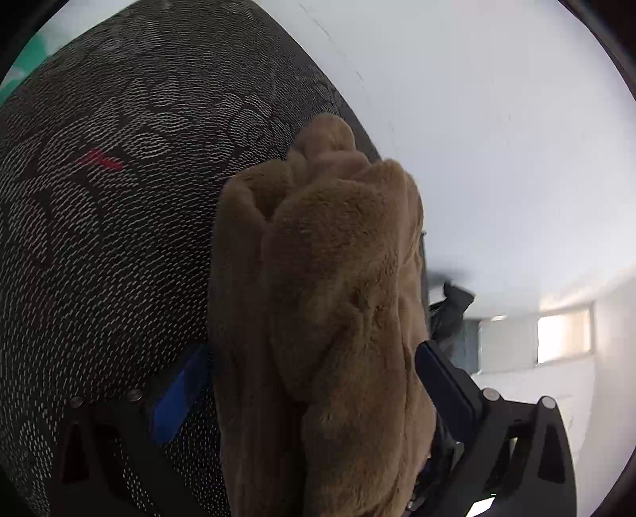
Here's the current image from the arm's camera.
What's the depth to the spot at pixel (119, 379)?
I'd say 7.1 centimeters.
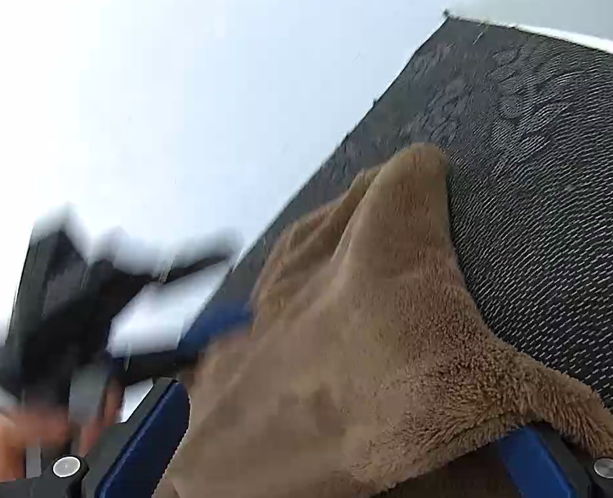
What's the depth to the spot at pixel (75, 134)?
I'd say 49.7 centimeters.
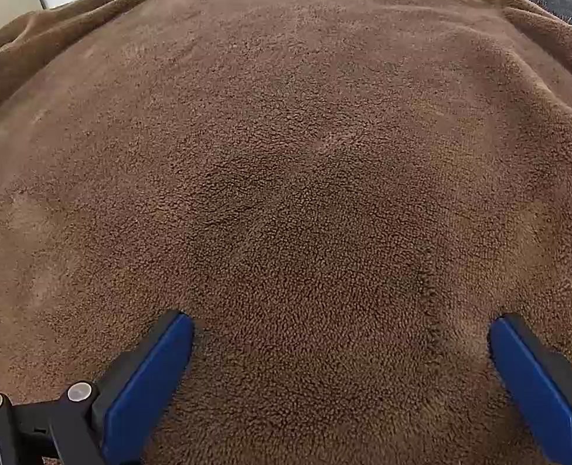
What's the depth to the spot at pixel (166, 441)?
I'd say 10.9 centimeters.
